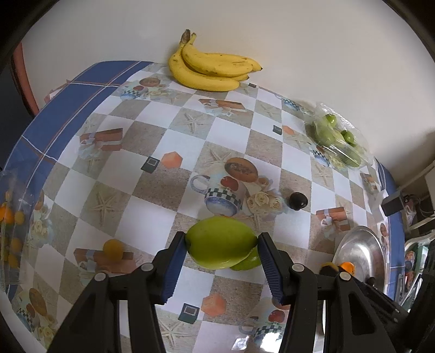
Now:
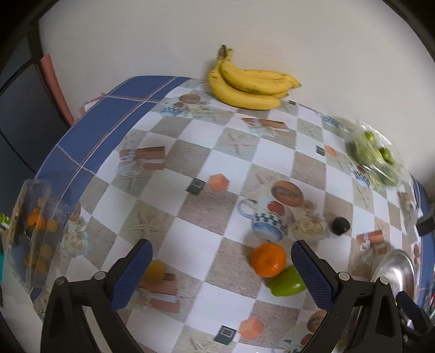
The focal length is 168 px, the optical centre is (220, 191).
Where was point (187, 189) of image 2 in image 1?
[142, 168]
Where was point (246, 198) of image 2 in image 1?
[199, 174]
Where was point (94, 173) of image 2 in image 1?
[56, 159]
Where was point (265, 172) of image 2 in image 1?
[219, 149]
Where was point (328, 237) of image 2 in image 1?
[286, 212]
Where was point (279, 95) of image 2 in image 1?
[239, 78]
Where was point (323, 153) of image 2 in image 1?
[281, 132]
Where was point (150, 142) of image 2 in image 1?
[109, 125]
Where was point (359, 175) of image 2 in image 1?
[318, 154]
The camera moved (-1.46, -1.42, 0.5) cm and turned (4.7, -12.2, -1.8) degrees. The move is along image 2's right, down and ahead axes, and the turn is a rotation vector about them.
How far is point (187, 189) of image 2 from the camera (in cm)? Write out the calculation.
Same point in image 1: (142, 168)
Lens distortion: too large to triangulate
Depth ~ 23.2 cm
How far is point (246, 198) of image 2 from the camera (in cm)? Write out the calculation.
Same point in image 1: (199, 174)
Lens distortion: small
Corrected for the turn = (199, 174) rotated by (-4.7, 12.2, 1.8) degrees = (235, 188)
Disparity in x = 235 - 246 = -11 px
Pixels from centre = 235 - 220 = 15 px
Depth = (focal length * move right - pixels from centre * move ahead) / disparity = (168 * (-1.46) - 15 * 0.5) / (-11) = (-245.28 - 7.5) / (-11) = -252.78 / (-11) = 23.0 cm
